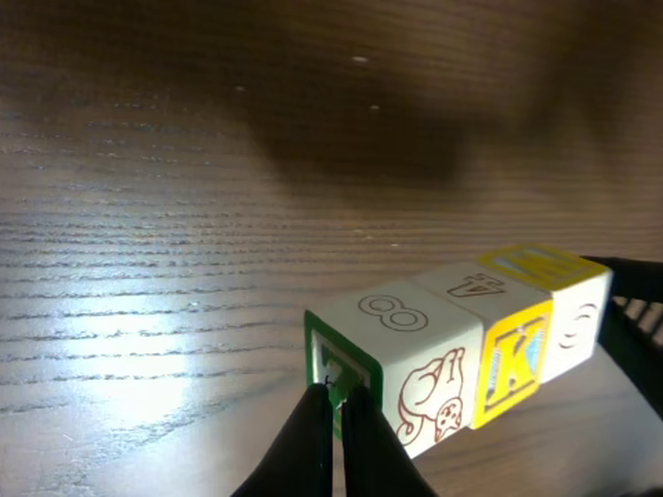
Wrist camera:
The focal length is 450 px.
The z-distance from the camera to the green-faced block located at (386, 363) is 3 in.
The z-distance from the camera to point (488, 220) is 8 in.
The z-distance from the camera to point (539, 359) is 5 in.
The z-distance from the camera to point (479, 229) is 8 in.
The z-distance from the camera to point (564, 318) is 5 in.
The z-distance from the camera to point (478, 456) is 11 in.
